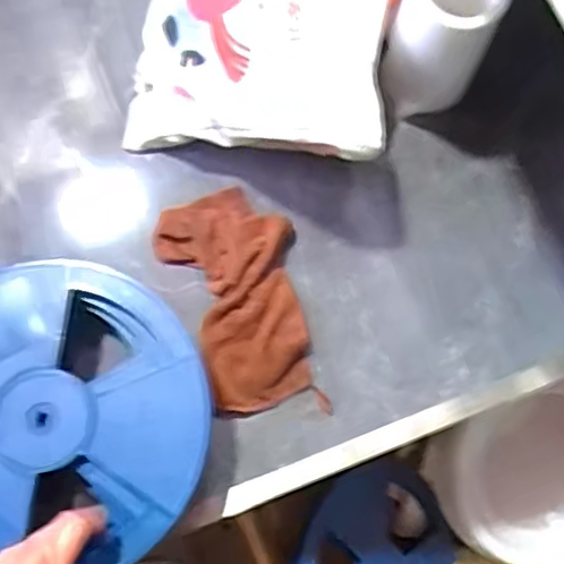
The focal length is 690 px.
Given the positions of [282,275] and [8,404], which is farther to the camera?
[282,275]

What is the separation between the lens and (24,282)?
72.6cm

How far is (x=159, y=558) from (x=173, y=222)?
1.829ft

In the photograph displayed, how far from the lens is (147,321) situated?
2.409 ft

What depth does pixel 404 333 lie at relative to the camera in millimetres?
788

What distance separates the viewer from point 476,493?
41.99 inches

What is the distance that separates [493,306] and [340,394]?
0.207m

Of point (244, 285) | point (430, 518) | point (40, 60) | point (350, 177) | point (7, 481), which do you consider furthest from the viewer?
point (430, 518)

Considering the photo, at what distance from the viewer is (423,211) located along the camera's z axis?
825mm

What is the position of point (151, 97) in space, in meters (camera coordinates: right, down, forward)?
(-0.155, -0.219, 0.822)

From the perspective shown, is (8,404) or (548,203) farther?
(548,203)

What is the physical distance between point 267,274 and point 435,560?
571 millimetres

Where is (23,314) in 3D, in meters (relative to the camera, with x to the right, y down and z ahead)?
(-0.268, 0.033, 0.719)

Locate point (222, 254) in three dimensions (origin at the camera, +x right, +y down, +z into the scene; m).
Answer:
(-0.067, -0.031, 0.781)

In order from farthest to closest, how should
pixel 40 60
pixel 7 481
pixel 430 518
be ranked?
1. pixel 430 518
2. pixel 40 60
3. pixel 7 481

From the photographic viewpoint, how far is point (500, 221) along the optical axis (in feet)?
2.701

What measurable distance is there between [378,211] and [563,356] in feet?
0.882

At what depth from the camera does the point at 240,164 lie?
0.828 meters

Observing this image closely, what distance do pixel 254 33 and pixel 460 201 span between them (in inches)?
12.23

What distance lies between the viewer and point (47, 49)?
0.943 m

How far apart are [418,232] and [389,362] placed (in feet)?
0.523

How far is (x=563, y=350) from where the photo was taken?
79.0 centimetres
